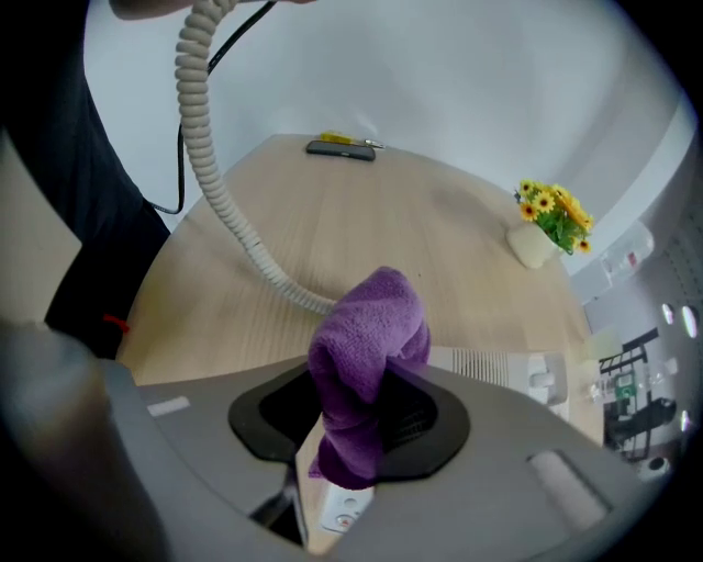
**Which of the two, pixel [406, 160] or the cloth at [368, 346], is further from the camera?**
Pixel [406, 160]

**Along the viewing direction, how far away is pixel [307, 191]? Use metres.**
Around 0.246 m

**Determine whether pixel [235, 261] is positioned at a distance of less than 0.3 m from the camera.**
Yes

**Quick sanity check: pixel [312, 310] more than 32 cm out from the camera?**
No

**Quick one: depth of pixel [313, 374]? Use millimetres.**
Around 60 mm

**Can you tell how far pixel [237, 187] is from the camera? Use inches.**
Around 9.3 in

